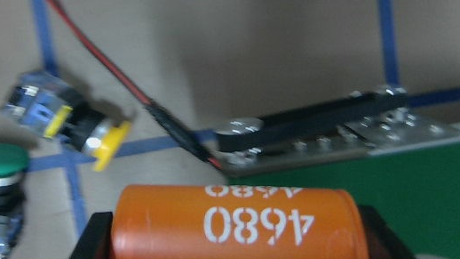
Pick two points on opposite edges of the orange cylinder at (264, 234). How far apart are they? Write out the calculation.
Real size ~ 7.8 cm
Edge pixels: (112, 234), (364, 234)
Size in pixels = 364 - 112 = 252 px
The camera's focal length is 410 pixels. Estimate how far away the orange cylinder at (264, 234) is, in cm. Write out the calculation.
Distance = focal length * real size / size in pixels = 410 * 7.8 / 252 = 12.7 cm
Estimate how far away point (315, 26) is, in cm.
30.4
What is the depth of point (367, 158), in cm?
24.7
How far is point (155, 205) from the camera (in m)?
0.134
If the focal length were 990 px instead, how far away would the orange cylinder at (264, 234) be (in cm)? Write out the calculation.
Distance = focal length * real size / size in pixels = 990 * 7.8 / 252 = 30.6 cm
